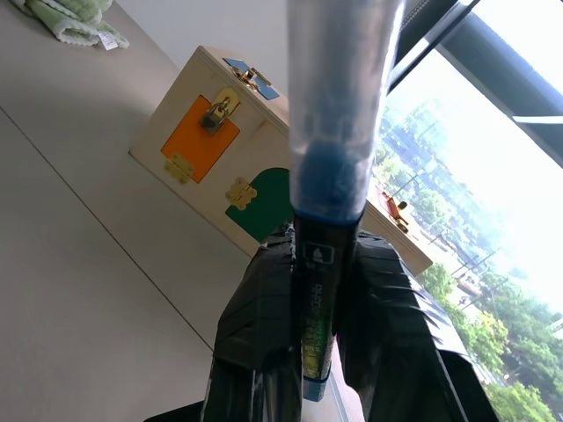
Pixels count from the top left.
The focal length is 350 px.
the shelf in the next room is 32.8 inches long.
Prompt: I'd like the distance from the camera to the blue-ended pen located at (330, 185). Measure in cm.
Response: In camera coordinates, the blue-ended pen located at (330, 185) has a depth of 5.7 centimetres.

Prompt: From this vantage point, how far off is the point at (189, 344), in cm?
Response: The point at (189, 344) appears at a camera distance of 23.2 centimetres.

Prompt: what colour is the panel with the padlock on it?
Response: orange

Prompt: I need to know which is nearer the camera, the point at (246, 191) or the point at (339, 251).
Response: Between the point at (246, 191) and the point at (339, 251), the one that comes first in depth is the point at (339, 251).

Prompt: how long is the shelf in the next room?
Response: 32.8 inches

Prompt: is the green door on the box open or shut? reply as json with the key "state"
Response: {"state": "shut"}

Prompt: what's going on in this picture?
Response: a black gripper is holding a pen-like object with a clear top and blue parts, in front of a wooden box with colourful latched doors by a window overlooking trees.

